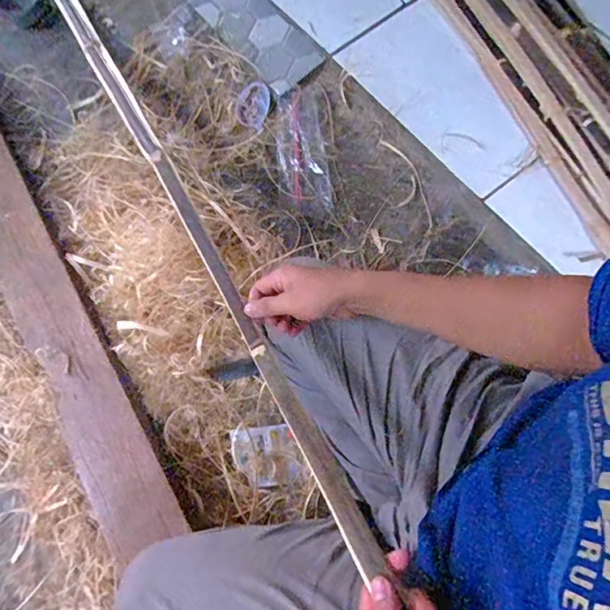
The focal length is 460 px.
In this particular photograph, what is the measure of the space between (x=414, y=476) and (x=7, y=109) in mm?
1009

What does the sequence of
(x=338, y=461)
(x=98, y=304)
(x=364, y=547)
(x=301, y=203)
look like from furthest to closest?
(x=301, y=203), (x=98, y=304), (x=338, y=461), (x=364, y=547)

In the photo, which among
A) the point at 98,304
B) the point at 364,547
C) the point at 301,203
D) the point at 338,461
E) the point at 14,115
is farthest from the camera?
the point at 14,115

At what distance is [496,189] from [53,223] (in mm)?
774

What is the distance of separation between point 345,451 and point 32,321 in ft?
1.675

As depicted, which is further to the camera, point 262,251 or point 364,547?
point 262,251

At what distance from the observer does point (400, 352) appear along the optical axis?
1.751 feet

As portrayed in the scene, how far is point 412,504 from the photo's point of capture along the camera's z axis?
1.632ft

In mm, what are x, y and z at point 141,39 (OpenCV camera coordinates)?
(-331, -539, 932)

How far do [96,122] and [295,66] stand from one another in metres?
0.401

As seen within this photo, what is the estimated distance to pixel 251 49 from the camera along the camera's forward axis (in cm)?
89.0

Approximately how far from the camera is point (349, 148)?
832mm

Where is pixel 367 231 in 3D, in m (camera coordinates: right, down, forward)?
(0.108, -0.126, 0.786)

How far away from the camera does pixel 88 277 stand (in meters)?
0.748

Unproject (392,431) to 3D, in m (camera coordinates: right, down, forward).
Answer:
(0.099, 0.143, 0.521)

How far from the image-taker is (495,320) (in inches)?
17.83

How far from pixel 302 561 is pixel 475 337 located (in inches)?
11.34

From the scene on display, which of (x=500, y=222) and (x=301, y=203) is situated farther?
(x=301, y=203)

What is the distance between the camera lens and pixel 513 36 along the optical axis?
30.77 inches

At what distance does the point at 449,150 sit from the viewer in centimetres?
77.8

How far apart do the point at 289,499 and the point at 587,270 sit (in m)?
0.551

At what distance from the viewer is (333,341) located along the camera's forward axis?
0.569 meters

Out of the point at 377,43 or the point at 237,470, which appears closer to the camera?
the point at 237,470
